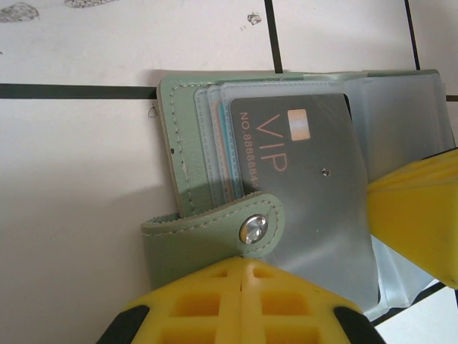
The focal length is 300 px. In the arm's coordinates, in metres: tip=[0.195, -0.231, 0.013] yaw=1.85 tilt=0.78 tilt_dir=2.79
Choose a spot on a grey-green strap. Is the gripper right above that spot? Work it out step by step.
Grey-green strap: pixel (182, 245)
Going straight down, the gripper lands at: (231, 269)
Offset right in the picture ≈ -0.022 m
Offset up in the picture ≈ 0.010 m
Picture right, in the arm's axes = (cos(yaw), sin(yaw)) = (cos(1.85), sin(1.85)) = (-0.276, 0.961)
Picture up, in the arm's axes = (-sin(yaw), cos(yaw)) = (-0.961, -0.276)
Move = offset right × picture right + offset up × picture up = -0.022 × (-0.276, 0.961) + 0.010 × (-0.961, -0.276) = (-0.004, -0.024) m
Target = tip + move = (0.195, -0.231) + (-0.004, -0.024) = (0.191, -0.255) m
Length of the move = √((-0.004)² + (-0.024)²) = 0.024 m
Lined up (within 0.02 m)? 0.024 ≥ 0.02, so no
